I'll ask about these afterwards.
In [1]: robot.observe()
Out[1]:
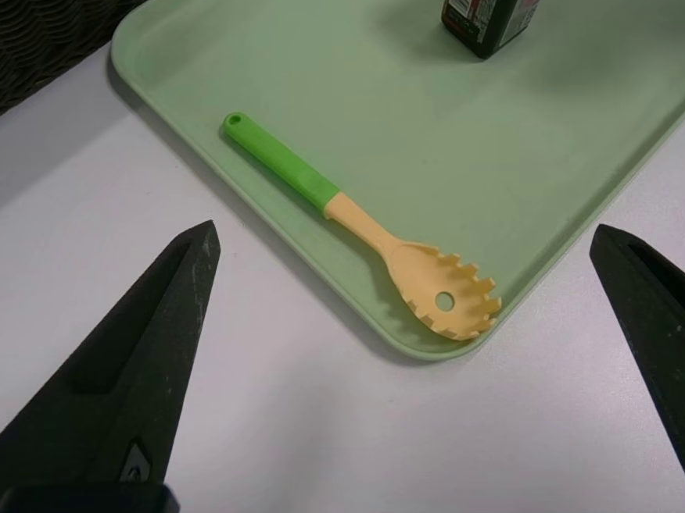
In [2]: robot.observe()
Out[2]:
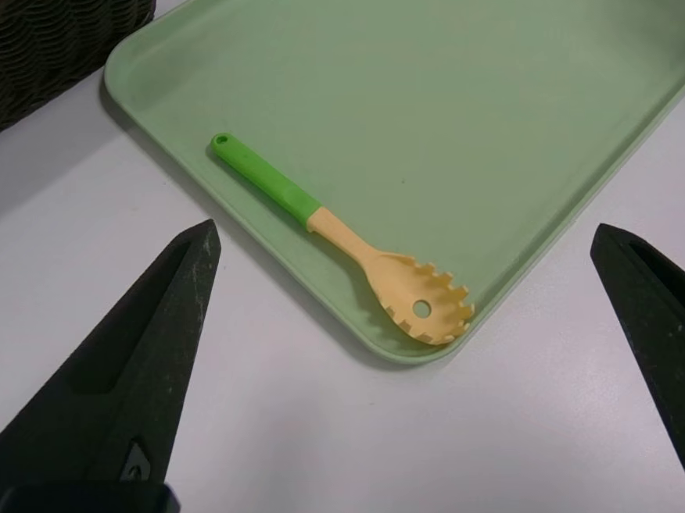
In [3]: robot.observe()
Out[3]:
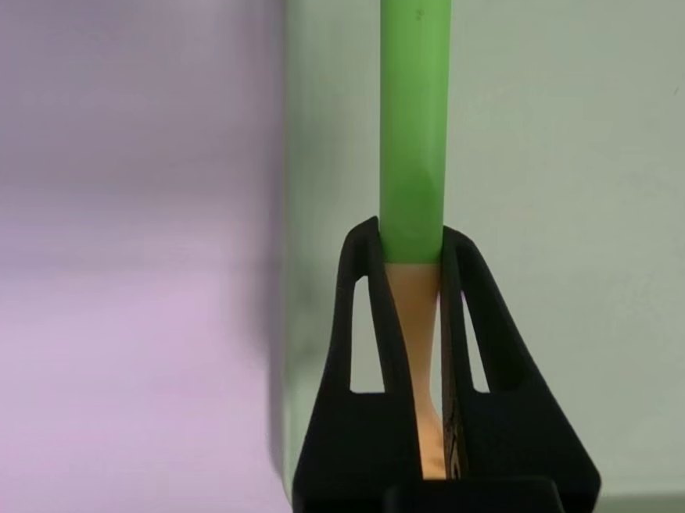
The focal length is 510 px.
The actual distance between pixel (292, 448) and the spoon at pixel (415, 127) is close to 16.5 centimeters.
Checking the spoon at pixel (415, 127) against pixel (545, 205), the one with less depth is the spoon at pixel (415, 127).
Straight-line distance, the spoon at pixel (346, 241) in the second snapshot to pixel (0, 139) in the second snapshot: 21.4 centimeters.
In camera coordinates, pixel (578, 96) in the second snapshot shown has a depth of 32.2 centimeters.
